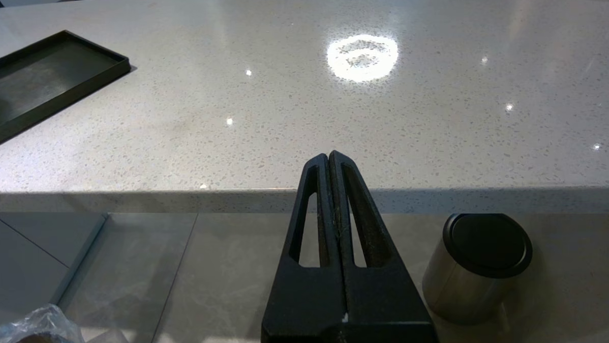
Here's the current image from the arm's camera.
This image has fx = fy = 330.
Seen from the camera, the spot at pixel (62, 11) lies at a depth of 75.9 centimetres.
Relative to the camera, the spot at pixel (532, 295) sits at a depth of 82.9 centimetres.
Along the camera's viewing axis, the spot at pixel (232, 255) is 118.2 centimetres out.
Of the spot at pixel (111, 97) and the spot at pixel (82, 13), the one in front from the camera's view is the spot at pixel (111, 97).
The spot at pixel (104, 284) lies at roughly 116.1 centimetres from the camera.
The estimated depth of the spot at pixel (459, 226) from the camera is 83.9 centimetres.
